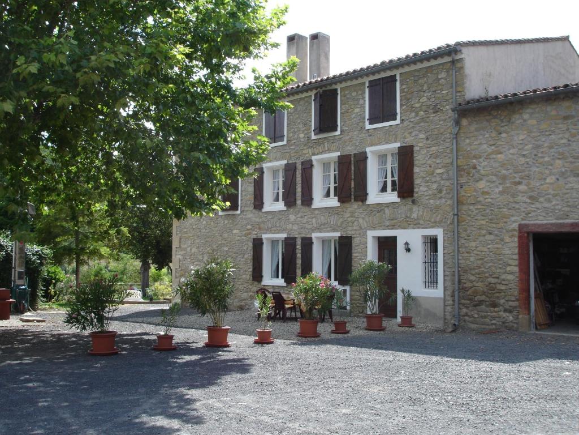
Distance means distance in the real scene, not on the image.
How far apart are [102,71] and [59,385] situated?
4.07 meters

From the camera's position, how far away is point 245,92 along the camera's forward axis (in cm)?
1187

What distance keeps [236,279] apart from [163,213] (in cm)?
784

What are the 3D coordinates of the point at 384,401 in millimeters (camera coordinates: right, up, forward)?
(1000, -1944, 6242)

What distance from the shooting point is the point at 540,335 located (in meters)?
12.4

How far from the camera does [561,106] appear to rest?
12.5 m

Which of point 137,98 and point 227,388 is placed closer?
point 227,388

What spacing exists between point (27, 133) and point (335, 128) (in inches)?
378

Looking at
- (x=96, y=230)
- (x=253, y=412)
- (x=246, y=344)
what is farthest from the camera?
(x=96, y=230)

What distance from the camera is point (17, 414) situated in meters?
5.71

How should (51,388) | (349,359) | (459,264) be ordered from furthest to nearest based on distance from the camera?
1. (459,264)
2. (349,359)
3. (51,388)

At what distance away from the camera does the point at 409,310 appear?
47.8 feet

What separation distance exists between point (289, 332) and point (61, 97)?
7251 mm

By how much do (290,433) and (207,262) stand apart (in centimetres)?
596

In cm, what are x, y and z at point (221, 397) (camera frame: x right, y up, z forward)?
(-75, -198, 649)

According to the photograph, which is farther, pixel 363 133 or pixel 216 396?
pixel 363 133

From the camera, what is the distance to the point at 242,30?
9562 millimetres

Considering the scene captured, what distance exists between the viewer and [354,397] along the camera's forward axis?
6.43m

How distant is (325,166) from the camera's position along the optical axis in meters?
17.3

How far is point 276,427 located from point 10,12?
747 cm

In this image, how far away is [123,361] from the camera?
9000 mm

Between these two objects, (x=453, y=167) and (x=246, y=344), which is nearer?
(x=246, y=344)

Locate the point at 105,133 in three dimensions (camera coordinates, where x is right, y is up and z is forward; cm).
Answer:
(-288, 131, 923)
